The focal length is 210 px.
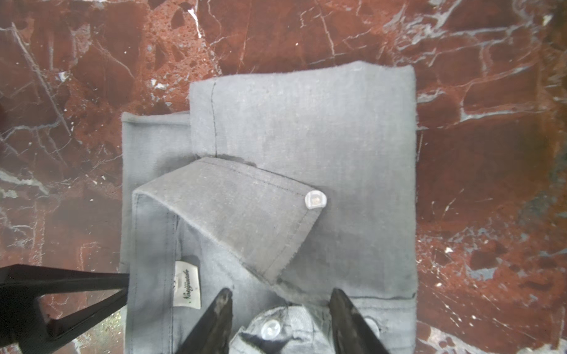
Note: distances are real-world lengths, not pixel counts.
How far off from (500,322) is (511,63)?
168 mm

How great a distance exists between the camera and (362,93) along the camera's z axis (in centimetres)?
11.2

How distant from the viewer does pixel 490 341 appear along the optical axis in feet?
0.493

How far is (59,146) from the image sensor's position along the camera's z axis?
21.1 cm

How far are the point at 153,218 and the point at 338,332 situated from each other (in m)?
0.133

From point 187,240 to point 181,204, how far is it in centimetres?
5.2

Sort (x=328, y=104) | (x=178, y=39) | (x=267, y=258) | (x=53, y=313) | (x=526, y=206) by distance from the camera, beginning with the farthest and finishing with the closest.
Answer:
1. (x=53, y=313)
2. (x=178, y=39)
3. (x=526, y=206)
4. (x=328, y=104)
5. (x=267, y=258)

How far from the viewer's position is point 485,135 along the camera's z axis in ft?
0.494

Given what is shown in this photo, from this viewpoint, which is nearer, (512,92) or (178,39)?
(512,92)

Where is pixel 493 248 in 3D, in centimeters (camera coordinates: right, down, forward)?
(14.7, 4.7, 15.0)

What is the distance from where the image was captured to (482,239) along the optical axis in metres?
0.151

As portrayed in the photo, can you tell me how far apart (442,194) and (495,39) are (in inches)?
4.18

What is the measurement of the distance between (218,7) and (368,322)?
0.246m

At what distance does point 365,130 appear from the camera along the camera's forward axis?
113 mm

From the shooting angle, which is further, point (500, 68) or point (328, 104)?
point (500, 68)

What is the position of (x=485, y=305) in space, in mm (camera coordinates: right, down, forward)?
(143, 85, 151)

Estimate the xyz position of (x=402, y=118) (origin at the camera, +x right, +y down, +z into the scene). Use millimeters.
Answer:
(62, -29, 112)

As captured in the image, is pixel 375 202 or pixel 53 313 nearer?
pixel 375 202

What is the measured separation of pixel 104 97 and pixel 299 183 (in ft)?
0.713

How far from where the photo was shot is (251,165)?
0.437 feet

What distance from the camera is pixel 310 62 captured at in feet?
0.558

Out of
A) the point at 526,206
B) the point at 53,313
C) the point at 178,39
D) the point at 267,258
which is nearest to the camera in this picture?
the point at 267,258

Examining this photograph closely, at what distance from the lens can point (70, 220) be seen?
0.686 feet
